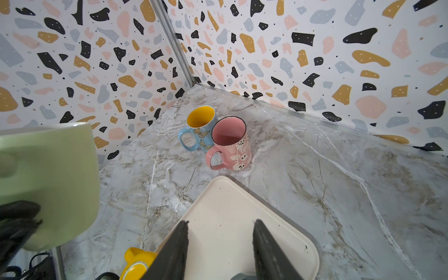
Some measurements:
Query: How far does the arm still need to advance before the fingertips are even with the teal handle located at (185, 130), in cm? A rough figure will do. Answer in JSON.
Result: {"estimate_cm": 34}
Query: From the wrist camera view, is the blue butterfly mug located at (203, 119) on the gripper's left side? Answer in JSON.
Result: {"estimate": true}
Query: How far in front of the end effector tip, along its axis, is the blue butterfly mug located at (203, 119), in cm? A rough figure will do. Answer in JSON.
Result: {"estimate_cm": 39}
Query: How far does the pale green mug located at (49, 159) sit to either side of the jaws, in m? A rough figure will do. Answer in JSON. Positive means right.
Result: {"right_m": -0.14}
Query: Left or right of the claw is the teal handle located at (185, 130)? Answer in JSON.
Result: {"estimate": "left"}
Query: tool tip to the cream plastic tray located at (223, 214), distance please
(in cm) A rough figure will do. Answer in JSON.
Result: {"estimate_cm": 31}
